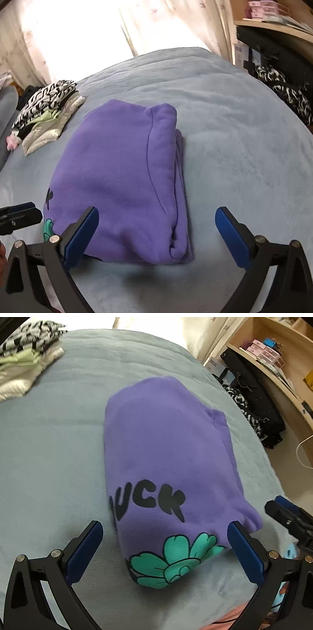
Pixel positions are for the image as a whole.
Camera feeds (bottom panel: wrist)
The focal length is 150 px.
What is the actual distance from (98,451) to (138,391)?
4.31 inches

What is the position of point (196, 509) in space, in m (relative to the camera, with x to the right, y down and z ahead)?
(0.037, 0.034, 0.132)

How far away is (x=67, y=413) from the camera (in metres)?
0.23

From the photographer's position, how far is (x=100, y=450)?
216mm

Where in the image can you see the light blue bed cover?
(31, 462)

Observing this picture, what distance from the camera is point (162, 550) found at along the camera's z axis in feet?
0.37

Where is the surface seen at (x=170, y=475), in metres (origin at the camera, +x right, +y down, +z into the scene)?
(0.013, 0.002, 0.138)

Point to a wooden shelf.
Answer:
(309, 389)

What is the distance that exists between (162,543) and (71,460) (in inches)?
6.68

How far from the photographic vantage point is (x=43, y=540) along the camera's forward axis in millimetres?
125

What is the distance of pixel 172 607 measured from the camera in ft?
0.45

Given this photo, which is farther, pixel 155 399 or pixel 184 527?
pixel 155 399

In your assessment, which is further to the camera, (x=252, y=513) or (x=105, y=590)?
(x=252, y=513)

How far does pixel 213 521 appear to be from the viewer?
0.446 feet

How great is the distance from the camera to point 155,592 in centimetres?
14.3

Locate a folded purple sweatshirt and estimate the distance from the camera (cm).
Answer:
[164, 452], 14.7 cm

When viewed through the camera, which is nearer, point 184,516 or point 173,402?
point 184,516

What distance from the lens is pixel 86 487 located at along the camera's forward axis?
18.1cm

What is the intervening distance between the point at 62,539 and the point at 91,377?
0.38 meters

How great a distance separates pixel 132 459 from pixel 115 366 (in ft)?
1.37
